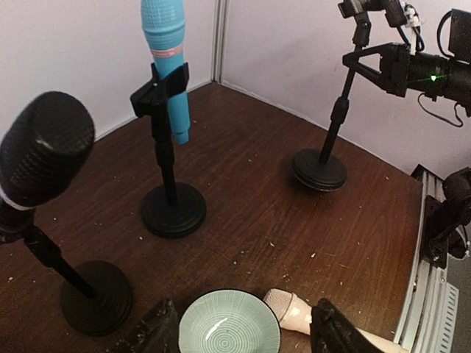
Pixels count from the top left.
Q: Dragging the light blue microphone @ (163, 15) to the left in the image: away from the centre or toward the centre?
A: Away from the centre
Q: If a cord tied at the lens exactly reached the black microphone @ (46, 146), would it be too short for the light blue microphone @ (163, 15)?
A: Yes
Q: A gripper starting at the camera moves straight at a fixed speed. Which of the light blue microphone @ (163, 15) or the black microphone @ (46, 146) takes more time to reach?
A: The light blue microphone
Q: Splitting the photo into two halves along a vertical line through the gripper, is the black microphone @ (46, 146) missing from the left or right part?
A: Right
